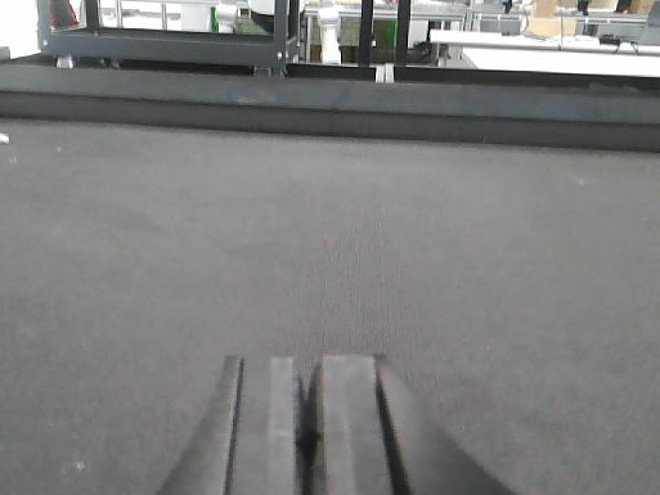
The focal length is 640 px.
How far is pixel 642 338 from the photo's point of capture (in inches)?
18.55

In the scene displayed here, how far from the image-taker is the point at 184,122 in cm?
97.7

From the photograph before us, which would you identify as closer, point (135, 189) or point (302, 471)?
point (302, 471)

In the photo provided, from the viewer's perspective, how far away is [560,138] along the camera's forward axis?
941mm

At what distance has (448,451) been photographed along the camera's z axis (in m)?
0.086

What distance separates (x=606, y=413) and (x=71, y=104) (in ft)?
2.889

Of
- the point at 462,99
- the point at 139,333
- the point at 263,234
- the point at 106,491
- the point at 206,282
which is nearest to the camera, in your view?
the point at 106,491

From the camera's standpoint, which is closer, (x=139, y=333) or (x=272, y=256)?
(x=139, y=333)

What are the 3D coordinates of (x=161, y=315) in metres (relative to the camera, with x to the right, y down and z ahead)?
(-0.126, 0.051, 0.471)

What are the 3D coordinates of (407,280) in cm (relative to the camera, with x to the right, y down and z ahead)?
(6.5, 2.8, 54.0)

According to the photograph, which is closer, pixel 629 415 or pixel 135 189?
pixel 629 415

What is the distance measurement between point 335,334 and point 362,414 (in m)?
0.365

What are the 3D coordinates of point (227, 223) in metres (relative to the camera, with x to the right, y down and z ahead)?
(-0.105, -0.025, 0.644)

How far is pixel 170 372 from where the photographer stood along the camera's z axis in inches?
16.01

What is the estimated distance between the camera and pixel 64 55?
5.265ft

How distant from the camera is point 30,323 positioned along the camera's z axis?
1.478 feet

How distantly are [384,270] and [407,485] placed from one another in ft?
1.573

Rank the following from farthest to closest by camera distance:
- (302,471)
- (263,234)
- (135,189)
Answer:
(135,189)
(263,234)
(302,471)

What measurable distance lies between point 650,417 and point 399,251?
0.847 feet

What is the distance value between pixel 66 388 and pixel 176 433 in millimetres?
84

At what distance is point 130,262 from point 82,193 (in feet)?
0.647

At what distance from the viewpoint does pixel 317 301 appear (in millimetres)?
500

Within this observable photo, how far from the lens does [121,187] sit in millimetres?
723
